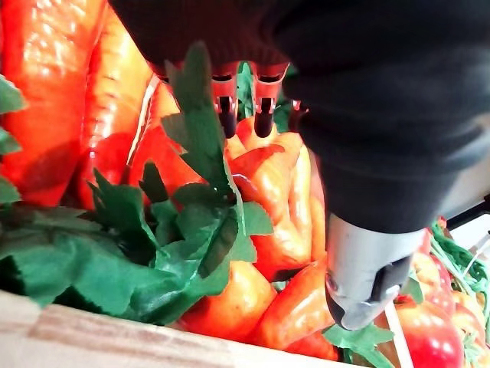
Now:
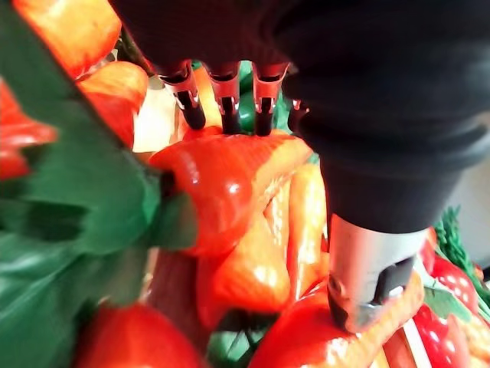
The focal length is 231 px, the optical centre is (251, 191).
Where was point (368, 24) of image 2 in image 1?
on the gripper
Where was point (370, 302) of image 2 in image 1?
on the gripper
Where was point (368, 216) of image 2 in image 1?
on the gripper
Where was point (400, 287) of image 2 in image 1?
on the gripper
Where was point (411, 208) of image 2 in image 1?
on the gripper
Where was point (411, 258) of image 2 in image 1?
on the gripper
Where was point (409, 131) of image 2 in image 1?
on the gripper
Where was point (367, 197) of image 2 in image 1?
on the gripper
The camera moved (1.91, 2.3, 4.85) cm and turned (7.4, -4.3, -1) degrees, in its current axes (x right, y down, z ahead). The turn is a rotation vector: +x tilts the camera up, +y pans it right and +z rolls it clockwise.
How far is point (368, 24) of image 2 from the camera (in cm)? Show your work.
Same point in image 1: it moves with the camera, so can't triangulate
Depth by eye: about 4.2 cm
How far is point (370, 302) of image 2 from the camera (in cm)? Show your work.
Same point in image 1: it moves with the camera, so can't triangulate
Depth by eye: about 8.2 cm
